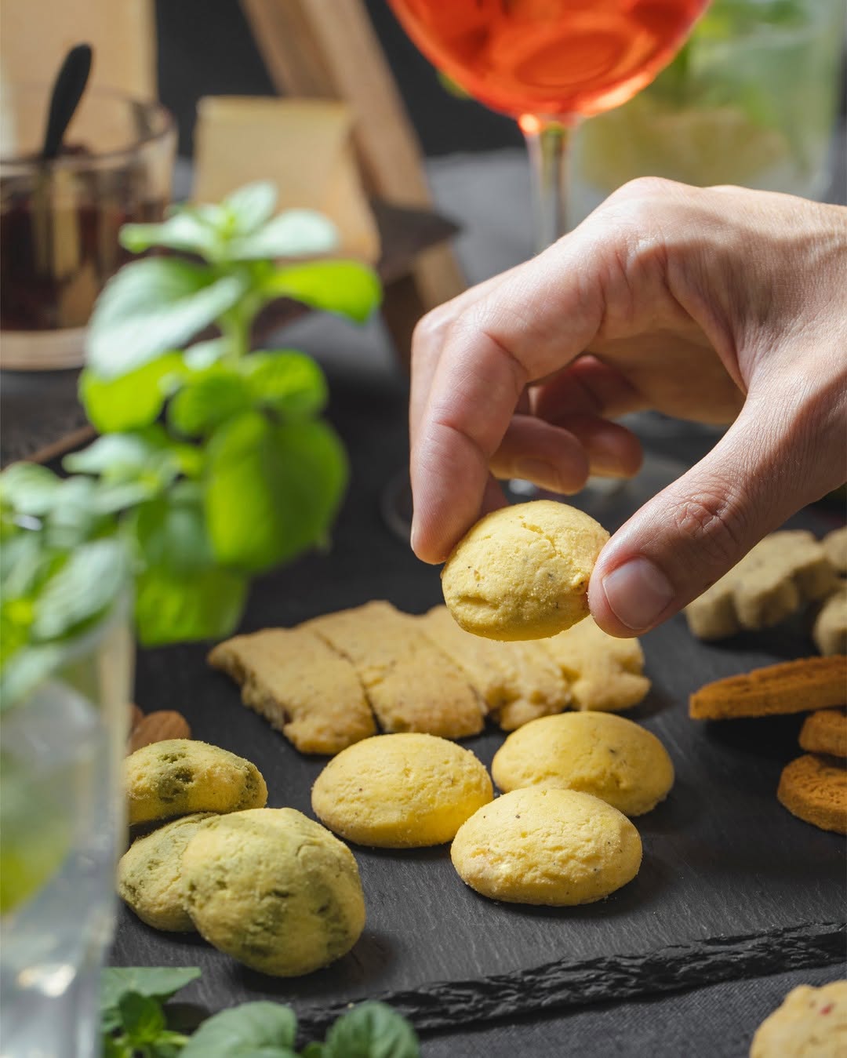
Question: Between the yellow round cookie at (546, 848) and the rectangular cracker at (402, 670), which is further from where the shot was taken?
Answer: the rectangular cracker

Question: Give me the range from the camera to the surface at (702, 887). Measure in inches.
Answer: 18.6 inches

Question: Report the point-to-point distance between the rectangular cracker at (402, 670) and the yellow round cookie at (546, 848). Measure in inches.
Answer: 3.3 inches

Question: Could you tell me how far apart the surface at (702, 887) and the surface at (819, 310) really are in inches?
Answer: 5.2 inches

